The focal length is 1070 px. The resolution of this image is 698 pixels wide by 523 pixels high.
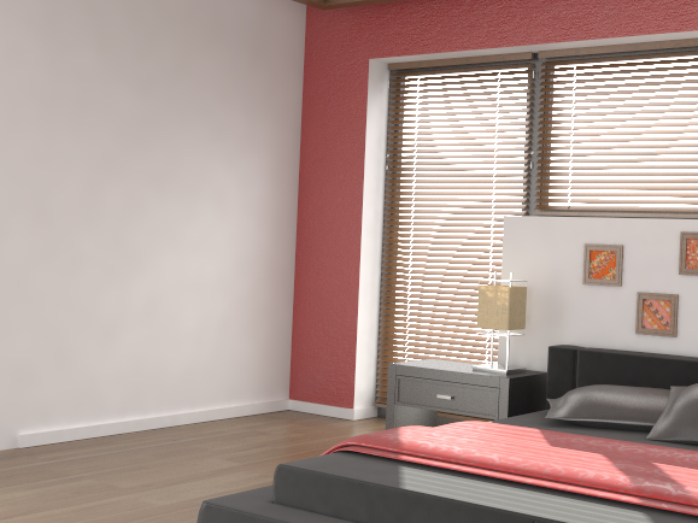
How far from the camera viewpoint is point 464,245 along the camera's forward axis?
5972 mm

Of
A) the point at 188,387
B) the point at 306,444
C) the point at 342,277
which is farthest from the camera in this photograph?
the point at 342,277

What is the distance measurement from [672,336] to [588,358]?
1.30ft

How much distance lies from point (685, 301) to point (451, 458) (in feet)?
6.58

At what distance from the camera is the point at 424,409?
560cm

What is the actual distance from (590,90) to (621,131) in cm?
31

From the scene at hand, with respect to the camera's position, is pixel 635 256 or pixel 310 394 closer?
pixel 635 256

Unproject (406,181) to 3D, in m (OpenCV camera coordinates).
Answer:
(0.34, -0.47, 6.24)

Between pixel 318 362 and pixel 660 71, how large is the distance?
2.57 m

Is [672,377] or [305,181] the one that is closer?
[672,377]

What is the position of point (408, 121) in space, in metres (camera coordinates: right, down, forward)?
(0.35, -0.82, 6.25)

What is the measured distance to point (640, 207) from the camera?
211 inches

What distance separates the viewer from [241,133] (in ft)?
20.1

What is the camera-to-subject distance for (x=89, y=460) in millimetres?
4812

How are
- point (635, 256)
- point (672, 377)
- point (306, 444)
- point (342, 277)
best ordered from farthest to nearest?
point (342, 277)
point (306, 444)
point (635, 256)
point (672, 377)

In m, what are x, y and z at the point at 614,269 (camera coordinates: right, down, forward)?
(1.28, 0.04, 5.13)

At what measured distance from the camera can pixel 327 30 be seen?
21.0 ft

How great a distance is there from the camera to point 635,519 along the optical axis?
9.28 feet

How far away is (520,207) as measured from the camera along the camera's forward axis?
577 centimetres

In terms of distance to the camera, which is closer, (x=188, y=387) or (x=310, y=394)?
(x=188, y=387)

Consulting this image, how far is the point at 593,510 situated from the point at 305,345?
3.67 m

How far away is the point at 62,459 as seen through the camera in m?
4.82

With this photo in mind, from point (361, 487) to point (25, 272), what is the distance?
97.8 inches
